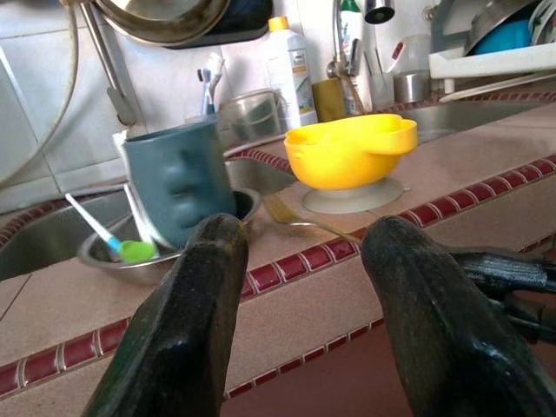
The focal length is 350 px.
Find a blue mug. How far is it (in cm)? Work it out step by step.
Pixel: (178, 174)
Opposite edges: (139, 197), (227, 175)
Size in pixels = sqrt((227 - 139)**2 + (197 - 175)**2) = 91 px
Physical size ~ 7.0 cm
Depth = focal length * physical size / size in pixels = 350 * 7.0 / 91 = 26.9 cm
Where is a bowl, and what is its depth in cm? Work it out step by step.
Pixel: (344, 154)
Opposite edges: (290, 164), (417, 140)
Size in pixels = sqrt((417 - 290)**2 + (164 - 140)**2) = 129 px
Physical size ~ 10.8 cm
Depth = focal length * physical size / size in pixels = 350 * 10.8 / 129 = 29.3 cm
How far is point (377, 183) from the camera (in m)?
0.320
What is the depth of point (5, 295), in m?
0.287
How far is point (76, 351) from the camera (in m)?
0.202
